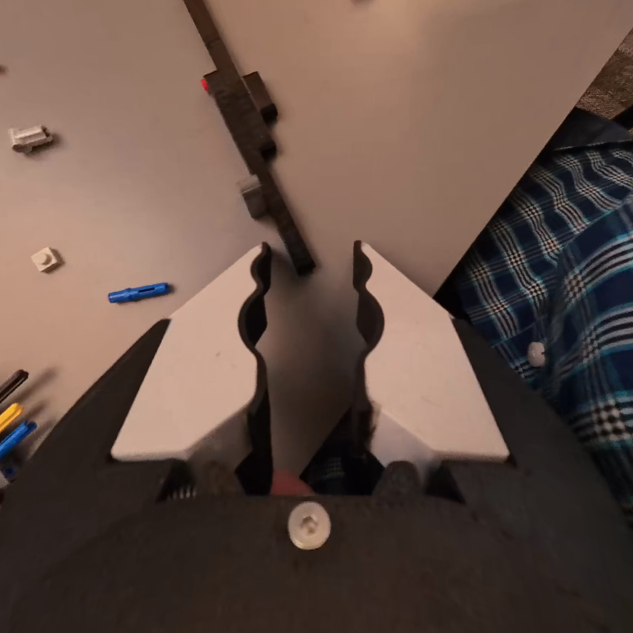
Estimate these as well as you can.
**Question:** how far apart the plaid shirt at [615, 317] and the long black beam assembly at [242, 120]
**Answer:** approx. 15.4 centimeters

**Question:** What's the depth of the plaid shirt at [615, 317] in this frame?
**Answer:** approx. 9.9 centimeters

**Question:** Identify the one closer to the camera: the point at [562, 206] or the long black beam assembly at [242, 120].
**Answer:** the long black beam assembly at [242, 120]

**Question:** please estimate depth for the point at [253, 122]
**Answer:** approx. 14.7 centimeters

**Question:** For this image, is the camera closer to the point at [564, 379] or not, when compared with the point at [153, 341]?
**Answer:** no

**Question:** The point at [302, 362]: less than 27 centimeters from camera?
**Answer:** yes

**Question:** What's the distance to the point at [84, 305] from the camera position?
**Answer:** approx. 14.8 centimeters

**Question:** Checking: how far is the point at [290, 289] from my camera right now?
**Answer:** approx. 15.2 centimeters

